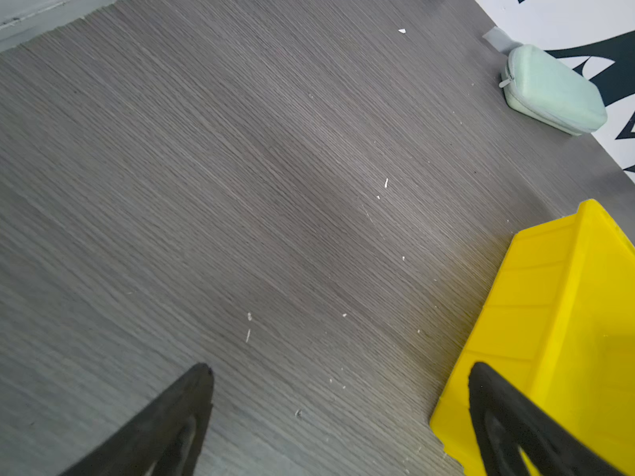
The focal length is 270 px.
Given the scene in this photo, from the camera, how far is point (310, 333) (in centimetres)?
18.9

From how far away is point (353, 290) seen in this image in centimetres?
20.7

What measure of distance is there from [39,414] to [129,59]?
0.680ft

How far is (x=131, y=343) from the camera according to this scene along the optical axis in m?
0.16

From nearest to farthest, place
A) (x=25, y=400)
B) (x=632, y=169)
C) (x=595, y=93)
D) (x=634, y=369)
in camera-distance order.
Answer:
(x=25, y=400) < (x=634, y=369) < (x=595, y=93) < (x=632, y=169)

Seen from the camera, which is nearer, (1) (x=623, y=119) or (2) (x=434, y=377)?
(2) (x=434, y=377)

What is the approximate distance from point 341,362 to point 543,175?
0.36m

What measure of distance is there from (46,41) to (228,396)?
0.24 m

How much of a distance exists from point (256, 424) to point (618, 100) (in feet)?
2.20

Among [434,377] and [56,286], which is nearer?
[56,286]

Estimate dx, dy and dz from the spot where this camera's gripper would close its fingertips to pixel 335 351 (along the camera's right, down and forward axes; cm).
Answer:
(0.9, 2.7, 9.6)

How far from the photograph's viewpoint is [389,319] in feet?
0.69

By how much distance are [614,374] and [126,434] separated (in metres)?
0.42

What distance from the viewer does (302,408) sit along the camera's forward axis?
0.18 meters

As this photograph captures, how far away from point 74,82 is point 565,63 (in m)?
0.64

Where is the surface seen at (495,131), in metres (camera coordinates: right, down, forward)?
(0.230, -0.128, 0.327)

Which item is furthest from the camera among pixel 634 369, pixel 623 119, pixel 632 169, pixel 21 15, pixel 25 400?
pixel 632 169

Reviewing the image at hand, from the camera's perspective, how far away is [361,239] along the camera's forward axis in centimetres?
22.1

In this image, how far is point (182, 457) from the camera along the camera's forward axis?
0.08 metres

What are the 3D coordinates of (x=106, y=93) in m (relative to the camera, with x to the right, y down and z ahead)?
(-0.141, -0.091, 0.184)

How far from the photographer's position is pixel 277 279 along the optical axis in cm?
19.0

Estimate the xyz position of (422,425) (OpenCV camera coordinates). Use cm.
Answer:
(8.0, 13.2, 20.0)

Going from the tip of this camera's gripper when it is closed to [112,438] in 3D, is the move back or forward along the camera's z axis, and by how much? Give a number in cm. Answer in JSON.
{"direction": "back", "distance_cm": 3.0}

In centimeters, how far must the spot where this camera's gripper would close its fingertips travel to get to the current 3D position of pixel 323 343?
9.7

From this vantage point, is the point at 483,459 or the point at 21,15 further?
the point at 21,15

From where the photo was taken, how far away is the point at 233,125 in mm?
208

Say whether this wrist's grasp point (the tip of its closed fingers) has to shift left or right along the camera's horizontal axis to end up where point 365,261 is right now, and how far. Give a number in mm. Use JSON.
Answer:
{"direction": "right", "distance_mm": 36}
